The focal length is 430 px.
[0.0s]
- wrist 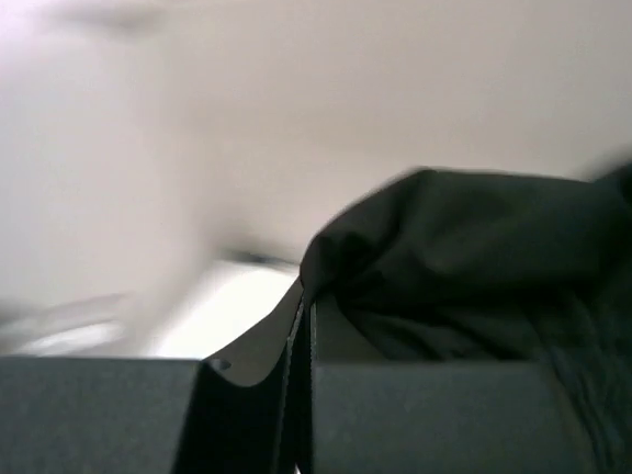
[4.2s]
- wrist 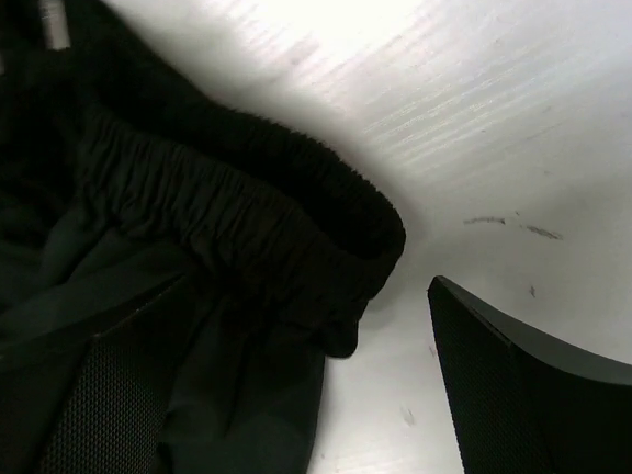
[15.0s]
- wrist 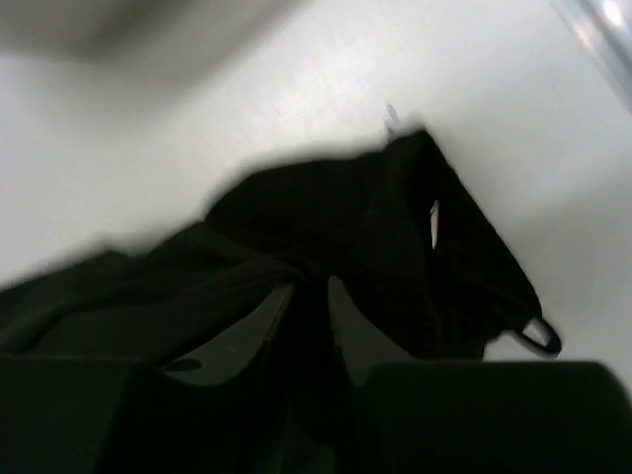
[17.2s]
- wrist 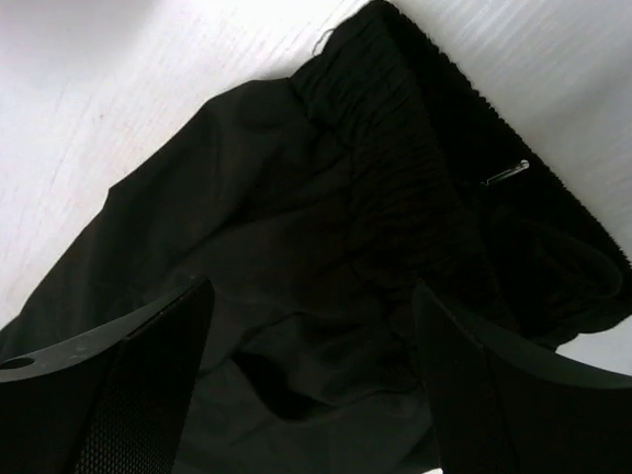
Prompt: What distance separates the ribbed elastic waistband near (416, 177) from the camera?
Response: around 0.157 metres

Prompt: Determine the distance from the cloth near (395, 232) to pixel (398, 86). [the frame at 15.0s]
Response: around 0.094 metres

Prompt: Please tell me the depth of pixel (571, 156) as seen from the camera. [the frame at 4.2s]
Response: around 0.141 metres

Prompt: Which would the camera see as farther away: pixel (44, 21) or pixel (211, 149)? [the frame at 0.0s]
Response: pixel (211, 149)

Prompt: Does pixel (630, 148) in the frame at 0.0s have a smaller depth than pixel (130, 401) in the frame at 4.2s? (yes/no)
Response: no

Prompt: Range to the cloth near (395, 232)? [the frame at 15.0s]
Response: around 0.238 metres

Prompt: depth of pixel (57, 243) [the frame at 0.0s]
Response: around 0.693 metres

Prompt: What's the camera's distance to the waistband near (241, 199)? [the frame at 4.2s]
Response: around 0.154 metres

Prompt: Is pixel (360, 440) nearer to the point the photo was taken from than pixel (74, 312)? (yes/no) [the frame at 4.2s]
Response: no

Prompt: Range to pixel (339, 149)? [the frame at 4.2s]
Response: around 0.166 metres

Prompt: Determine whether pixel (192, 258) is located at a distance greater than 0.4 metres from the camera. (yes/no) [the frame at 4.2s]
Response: no

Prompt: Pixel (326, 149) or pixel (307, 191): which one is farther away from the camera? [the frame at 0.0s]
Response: pixel (307, 191)

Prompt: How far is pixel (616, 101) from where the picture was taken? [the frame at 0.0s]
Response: around 0.381 metres

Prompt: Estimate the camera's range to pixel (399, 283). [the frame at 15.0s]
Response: around 0.222 metres

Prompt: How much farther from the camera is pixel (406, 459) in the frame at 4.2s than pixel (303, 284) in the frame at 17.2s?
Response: 0.033 metres

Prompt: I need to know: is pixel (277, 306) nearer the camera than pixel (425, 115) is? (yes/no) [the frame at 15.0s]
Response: yes

